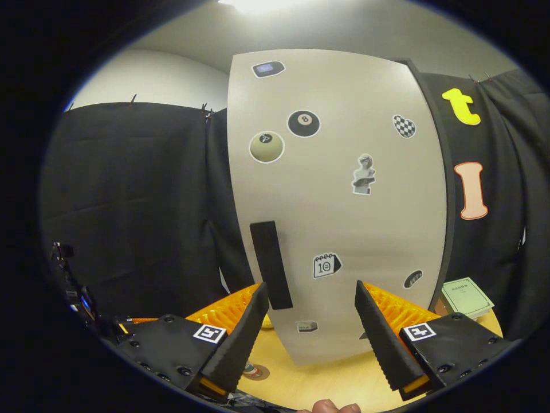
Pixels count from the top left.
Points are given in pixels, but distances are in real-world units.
Measured point to point, the spot at (189, 221) and the spot at (165, 250) are 270 millimetres apart.
Relative to the camera, the spot at (174, 226) sits at a depth of 1010 millimetres.
The camera sees the spot at (169, 158) at a depth of 1017 millimetres.
In the real scene, the spot at (426, 160) and the spot at (223, 233) are separated by 1214 millimetres, point to point.
